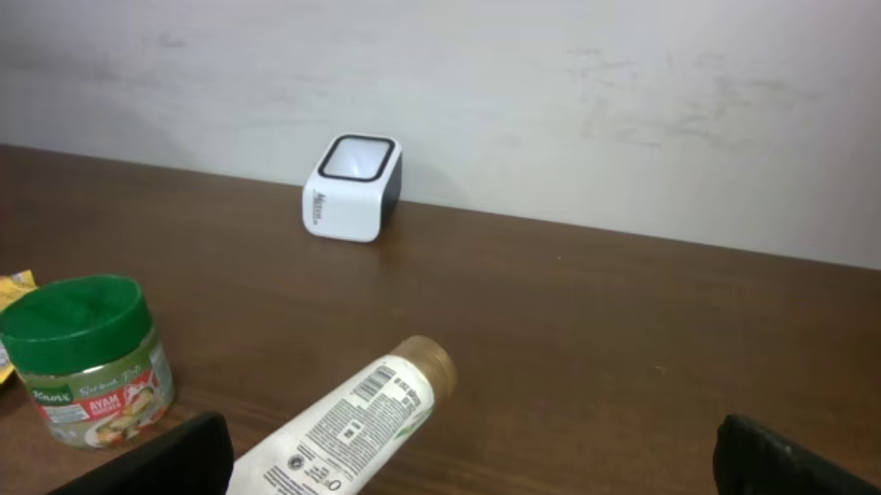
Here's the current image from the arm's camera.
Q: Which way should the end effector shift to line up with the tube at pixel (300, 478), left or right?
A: left
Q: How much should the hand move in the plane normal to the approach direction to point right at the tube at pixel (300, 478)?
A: left by 8.4 centimeters, down by 12.4 centimeters
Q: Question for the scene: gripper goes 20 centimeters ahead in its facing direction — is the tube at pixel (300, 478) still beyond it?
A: nope
